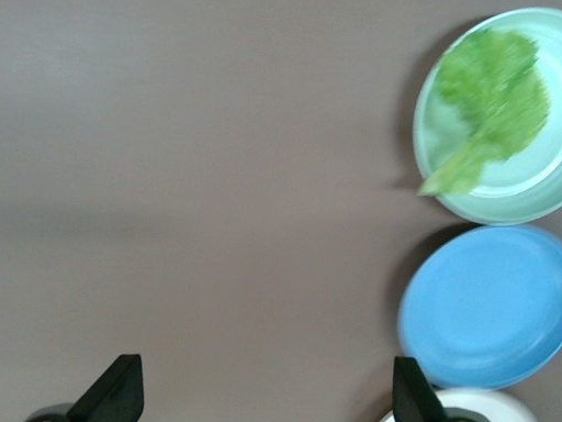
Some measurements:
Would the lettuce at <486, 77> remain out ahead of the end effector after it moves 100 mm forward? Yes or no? Yes
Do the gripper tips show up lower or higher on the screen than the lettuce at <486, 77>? Lower
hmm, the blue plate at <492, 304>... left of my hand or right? right
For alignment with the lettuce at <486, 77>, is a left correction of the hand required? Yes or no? No
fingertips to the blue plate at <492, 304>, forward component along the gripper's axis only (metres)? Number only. 0.310
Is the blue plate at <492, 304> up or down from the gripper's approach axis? down
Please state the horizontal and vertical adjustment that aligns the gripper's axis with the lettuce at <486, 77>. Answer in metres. right by 0.188 and up by 0.173
